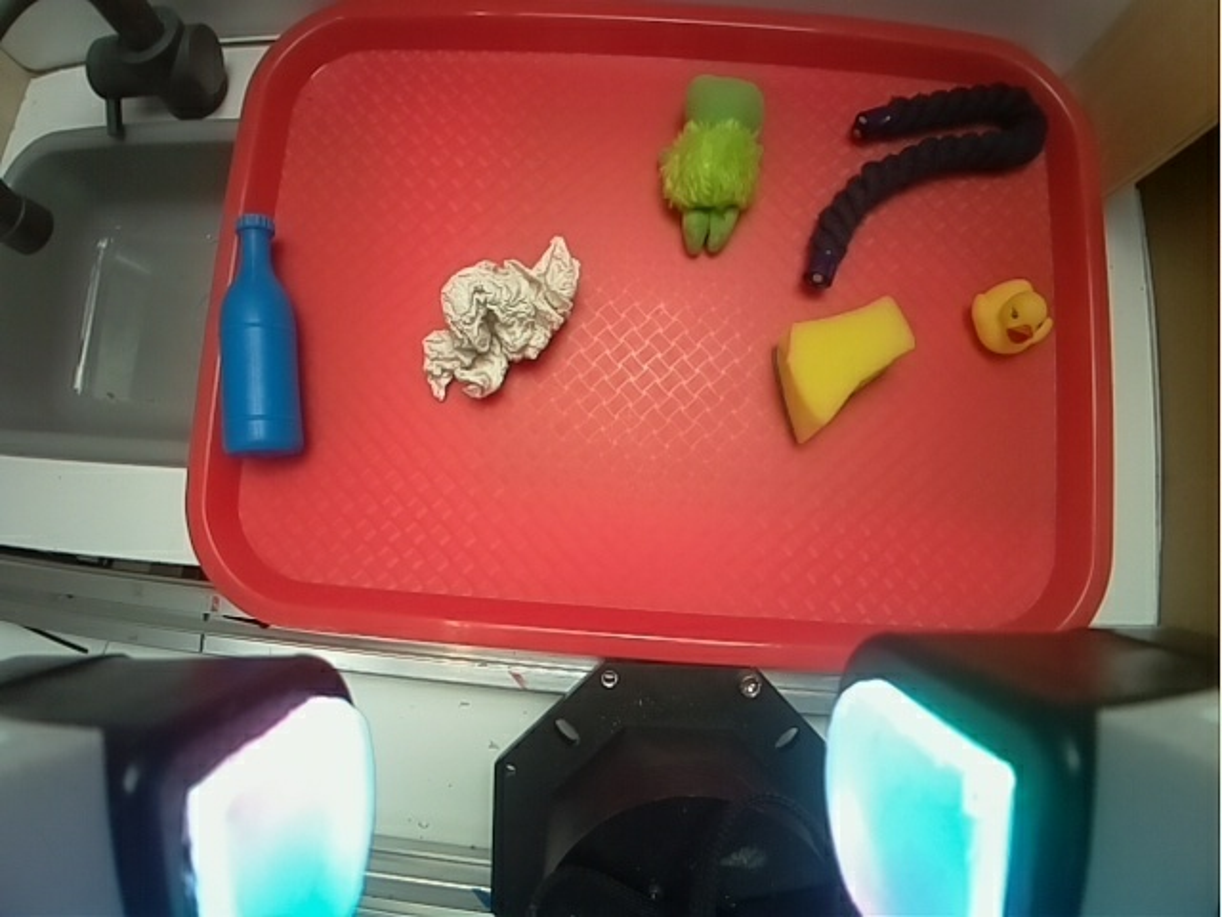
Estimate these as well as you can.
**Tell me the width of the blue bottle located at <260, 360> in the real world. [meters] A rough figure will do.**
0.03 m.

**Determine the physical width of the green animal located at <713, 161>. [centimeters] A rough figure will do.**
5 cm.

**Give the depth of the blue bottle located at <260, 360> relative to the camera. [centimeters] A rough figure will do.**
27 cm.

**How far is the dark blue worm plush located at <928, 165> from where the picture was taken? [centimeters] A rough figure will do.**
28 cm.

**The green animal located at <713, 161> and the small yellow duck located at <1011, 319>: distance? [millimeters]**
149 mm.

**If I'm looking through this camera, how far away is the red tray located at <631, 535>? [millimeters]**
286 mm.

